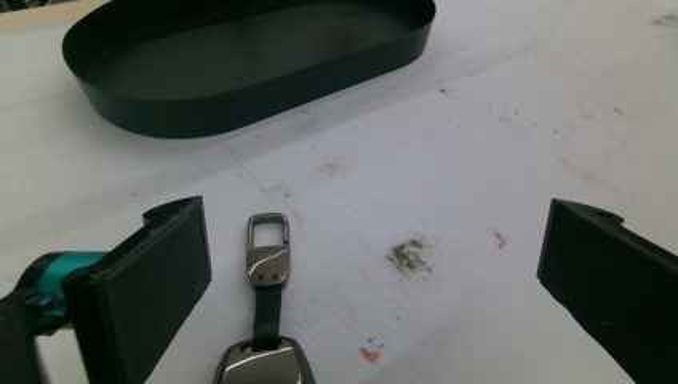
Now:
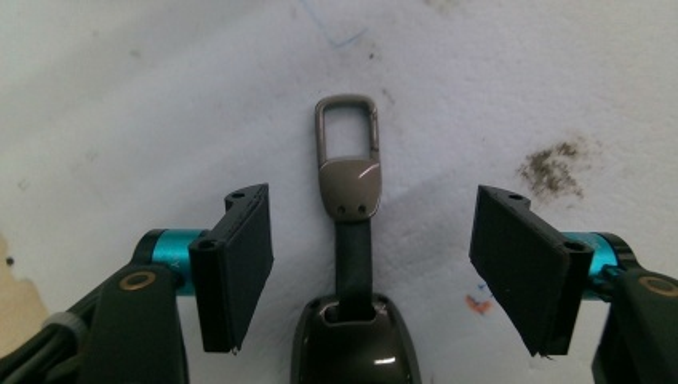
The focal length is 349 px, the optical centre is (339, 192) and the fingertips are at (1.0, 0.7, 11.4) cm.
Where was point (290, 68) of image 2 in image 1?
[234, 202]
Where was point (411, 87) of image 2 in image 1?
[312, 211]
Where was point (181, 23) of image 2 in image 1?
[168, 179]
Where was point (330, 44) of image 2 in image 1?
[261, 189]
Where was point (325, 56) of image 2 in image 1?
[257, 196]
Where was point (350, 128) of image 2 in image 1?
[271, 234]
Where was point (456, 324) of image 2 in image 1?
[353, 372]
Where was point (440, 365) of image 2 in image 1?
out of view
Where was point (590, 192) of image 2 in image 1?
[436, 269]
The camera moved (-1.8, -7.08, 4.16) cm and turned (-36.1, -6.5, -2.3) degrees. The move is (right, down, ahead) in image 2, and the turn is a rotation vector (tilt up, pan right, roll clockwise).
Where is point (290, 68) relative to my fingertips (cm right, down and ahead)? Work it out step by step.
In image 1: (234, 202)
Lens distortion: small
Corrected for the turn = (234, 202) rotated by (36.1, 6.5, 2.3) degrees = (265, -49)
Shift in y = -49 - 68 = -117 px
Pixels from centre = -49 - 192 = -241 px
Depth = (focal length * move down - pixels from centre * move ahead) / shift = (349 * (-7.08) - (-241) * 4.16) / (-117) = (-2470.92 - (-1002.56)) / (-117) = -1468.36 / (-117) = 12.6 cm
Right of the camera = (x - centre x) * depth / focal length = (290 - 339) * 12.6 / 349 = -1.8 cm
Down from the camera = (y - centre y) * depth / focal length = (68 - 192) * 12.6 / 349 = -4.5 cm
Offset = (right, down, depth) - fingertips = (-1.8, -4.5, 12.6) - (1.0, 0.7, 11.4) = (-2.8, -5.2, 1.2) cm
Would the fingertips close on that exact spot? no
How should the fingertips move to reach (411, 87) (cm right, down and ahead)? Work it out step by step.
In image 1: (312, 211)
Lens distortion: small
Corrected for the turn = (312, 211) rotated by (36.1, 6.5, 2.3) degrees = (356, -35)
Shift in y = -35 - 87 = -122 px
Pixels from centre = -35 - 192 = -227 px
Depth = (focal length * move down - pixels from centre * move ahead) / shift = (349 * (-7.08) - (-227) * 4.16) / (-122) = (-2470.92 - (-944.32)) / (-122) = -1526.6 / (-122) = 12.5 cm
Right of the camera = (x - centre x) * depth / focal length = (411 - 339) * 12.5 / 349 = 2.6 cm
Down from the camera = (y - centre y) * depth / focal length = (87 - 192) * 12.5 / 349 = -3.8 cm
Offset = (right, down, depth) - fingertips = (2.6, -3.8, 12.5) - (1.0, 0.7, 11.4) = (1.6, -4.5, 1.1) cm
Would the fingertips close on that exact spot? no
